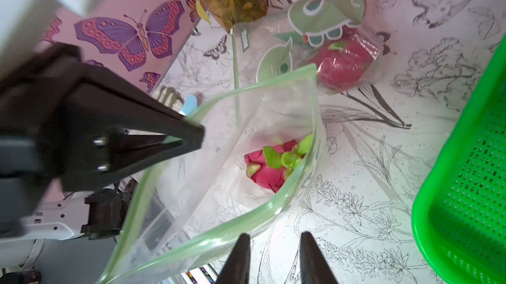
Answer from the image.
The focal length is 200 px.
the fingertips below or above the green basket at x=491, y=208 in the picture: below
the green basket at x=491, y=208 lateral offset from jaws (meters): right: 0.317
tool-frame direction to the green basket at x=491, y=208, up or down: down
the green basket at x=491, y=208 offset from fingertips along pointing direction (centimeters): 15.8
